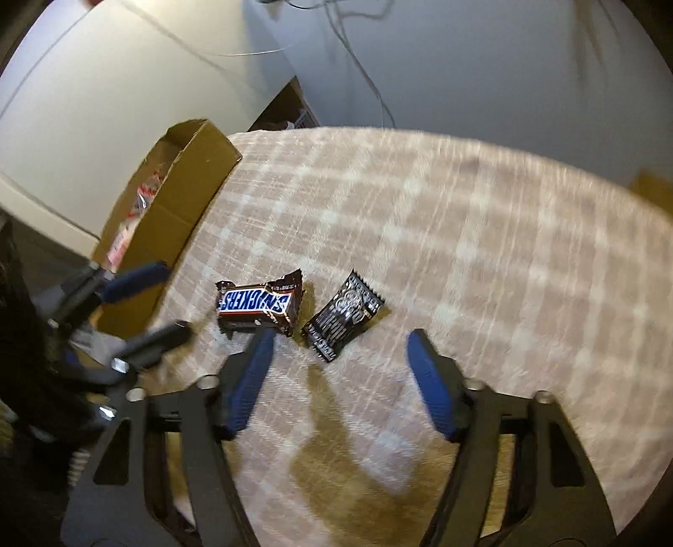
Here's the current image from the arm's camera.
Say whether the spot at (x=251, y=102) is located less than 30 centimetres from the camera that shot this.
No
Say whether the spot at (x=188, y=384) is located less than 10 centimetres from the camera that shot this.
No
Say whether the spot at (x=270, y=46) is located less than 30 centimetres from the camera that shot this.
No
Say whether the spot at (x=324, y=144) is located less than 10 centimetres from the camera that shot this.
No
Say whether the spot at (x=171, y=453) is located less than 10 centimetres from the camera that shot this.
No
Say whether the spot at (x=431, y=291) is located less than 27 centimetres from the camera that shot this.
Yes
